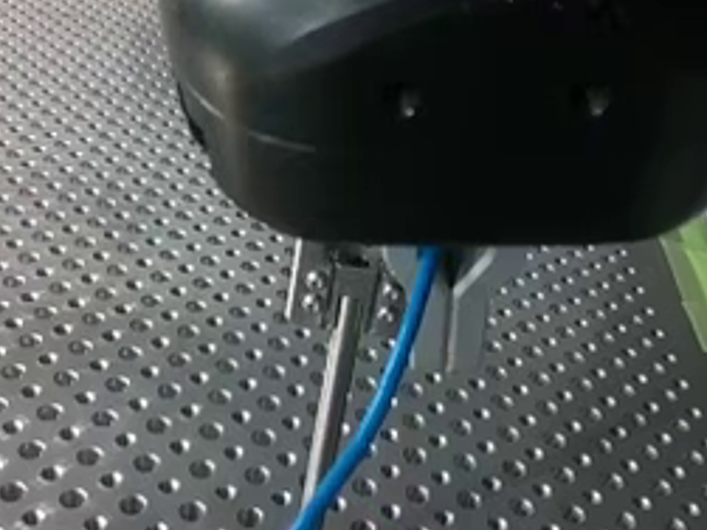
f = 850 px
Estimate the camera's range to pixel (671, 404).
38.6 cm
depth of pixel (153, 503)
29.5 cm
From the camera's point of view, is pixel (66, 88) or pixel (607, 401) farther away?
pixel (66, 88)
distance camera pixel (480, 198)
8.7 cm
